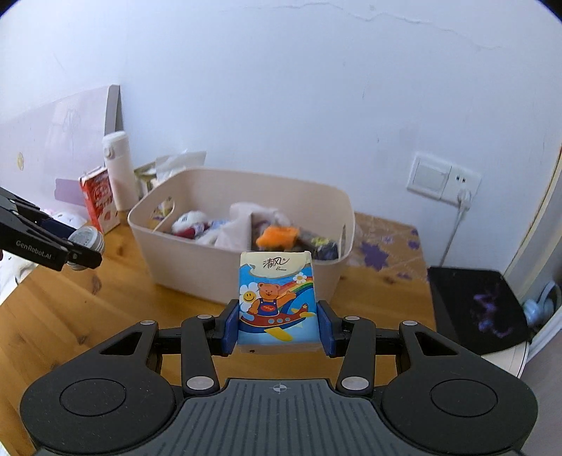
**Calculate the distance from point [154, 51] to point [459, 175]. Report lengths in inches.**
30.9 inches.

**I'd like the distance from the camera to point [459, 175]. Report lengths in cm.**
46.0 centimeters.

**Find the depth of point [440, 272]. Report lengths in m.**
0.528 meters.

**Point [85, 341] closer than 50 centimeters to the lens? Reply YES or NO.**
YES.

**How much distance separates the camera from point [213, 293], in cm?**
33.2 centimeters.

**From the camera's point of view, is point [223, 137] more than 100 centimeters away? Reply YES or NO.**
NO.

